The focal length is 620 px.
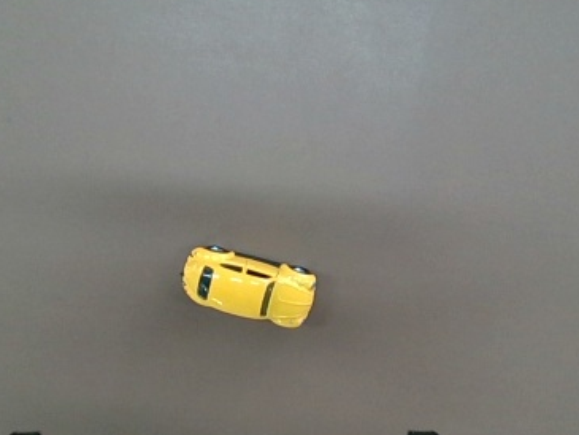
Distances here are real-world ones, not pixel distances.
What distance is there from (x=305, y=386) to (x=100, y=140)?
266 millimetres

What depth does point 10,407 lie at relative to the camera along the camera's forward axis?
0.527 metres

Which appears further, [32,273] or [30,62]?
[32,273]

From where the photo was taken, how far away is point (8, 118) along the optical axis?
1.583 ft

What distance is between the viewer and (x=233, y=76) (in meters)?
0.479

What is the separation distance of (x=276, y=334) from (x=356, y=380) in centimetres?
7.9

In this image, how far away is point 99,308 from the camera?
0.512 m

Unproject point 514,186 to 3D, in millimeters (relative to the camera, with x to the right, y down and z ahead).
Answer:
(179, -25, 497)

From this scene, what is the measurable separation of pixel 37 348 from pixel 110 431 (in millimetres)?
96

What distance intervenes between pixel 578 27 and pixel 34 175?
17.42 inches

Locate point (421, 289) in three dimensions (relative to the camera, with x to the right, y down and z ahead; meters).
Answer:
(0.108, 0.059, 0.512)

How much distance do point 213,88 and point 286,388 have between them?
0.258 m

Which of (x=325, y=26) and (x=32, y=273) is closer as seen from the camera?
(x=325, y=26)

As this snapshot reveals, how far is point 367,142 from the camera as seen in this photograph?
489mm

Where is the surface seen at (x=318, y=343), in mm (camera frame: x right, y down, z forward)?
(24, 106, 520)

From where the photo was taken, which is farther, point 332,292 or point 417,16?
point 332,292

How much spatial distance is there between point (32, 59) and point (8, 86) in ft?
0.096

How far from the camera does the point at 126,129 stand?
1.592 ft

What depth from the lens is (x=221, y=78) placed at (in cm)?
47.9

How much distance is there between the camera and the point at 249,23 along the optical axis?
0.471 m

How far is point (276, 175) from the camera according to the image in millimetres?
494
